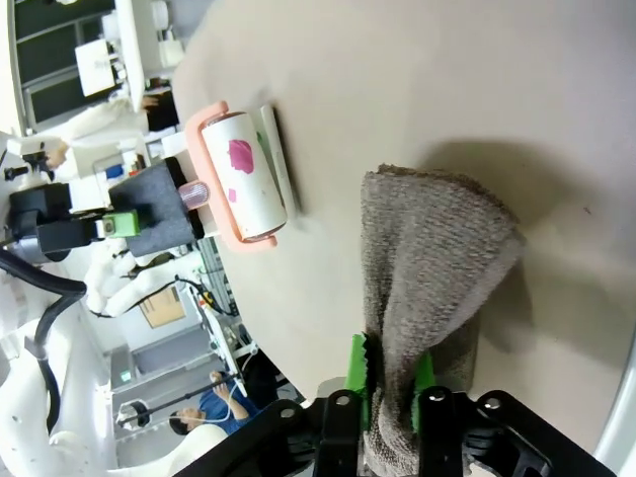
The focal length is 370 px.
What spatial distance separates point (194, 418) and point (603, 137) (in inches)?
112.41

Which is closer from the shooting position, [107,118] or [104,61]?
[107,118]

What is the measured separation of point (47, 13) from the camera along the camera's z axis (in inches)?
131.30

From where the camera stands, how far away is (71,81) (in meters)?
3.961

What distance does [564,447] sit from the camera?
64 mm

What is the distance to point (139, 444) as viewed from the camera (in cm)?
346.2

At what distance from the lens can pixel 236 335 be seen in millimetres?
2197

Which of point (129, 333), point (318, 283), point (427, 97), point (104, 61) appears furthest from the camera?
point (129, 333)

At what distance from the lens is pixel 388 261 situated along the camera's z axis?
0.134 meters

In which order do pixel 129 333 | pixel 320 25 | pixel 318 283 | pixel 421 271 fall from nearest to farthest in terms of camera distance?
pixel 421 271
pixel 320 25
pixel 318 283
pixel 129 333

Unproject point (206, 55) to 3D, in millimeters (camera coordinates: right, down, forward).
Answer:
(-140, -232, 414)

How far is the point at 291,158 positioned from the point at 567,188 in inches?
9.18

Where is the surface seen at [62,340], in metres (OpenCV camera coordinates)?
(-2.968, 1.162, 3.455)

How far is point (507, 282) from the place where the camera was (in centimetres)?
15.7

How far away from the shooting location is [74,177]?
3997 mm

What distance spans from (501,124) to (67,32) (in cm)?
569.3

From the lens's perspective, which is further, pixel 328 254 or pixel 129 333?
pixel 129 333

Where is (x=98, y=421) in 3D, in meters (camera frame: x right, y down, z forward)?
(-2.499, 2.066, 3.321)

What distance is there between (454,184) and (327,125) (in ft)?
0.480

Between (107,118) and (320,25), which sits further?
(107,118)

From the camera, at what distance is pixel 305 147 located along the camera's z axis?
0.285 meters

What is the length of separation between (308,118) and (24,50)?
5658 millimetres

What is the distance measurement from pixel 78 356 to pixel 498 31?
4.971 m
